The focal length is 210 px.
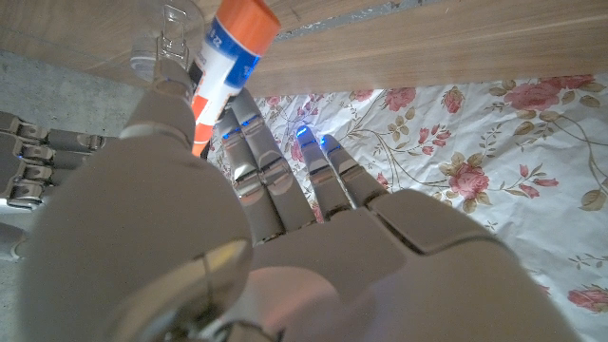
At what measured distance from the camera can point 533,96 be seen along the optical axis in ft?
1.144

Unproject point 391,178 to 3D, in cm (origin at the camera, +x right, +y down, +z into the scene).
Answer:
(20.2, 0.5, 46.3)

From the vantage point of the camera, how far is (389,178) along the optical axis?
0.465m

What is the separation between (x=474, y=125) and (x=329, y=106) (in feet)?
1.017

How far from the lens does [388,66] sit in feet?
1.219

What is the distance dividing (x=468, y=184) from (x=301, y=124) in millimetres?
408

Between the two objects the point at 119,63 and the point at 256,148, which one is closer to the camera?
the point at 256,148

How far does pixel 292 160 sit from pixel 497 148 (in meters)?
0.450

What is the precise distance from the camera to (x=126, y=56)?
18.59 inches

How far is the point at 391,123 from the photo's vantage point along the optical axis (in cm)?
47.2

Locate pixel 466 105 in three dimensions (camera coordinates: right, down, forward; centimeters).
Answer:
(31.4, -12.0, 39.7)

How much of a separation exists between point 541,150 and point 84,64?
3.321 feet

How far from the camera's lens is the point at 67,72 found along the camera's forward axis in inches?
25.27

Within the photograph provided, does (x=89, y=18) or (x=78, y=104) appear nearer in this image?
(x=89, y=18)

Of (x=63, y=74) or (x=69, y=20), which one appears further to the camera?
(x=63, y=74)

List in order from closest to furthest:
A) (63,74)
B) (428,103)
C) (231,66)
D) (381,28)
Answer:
(231,66), (381,28), (428,103), (63,74)

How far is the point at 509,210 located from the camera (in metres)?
0.350

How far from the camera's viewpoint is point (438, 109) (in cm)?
42.3

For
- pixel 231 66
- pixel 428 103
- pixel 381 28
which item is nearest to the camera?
pixel 231 66

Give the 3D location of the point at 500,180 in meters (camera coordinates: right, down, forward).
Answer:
(0.338, 0.008, 0.357)

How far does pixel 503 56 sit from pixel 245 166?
15.53 inches

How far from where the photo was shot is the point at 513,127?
1.166ft
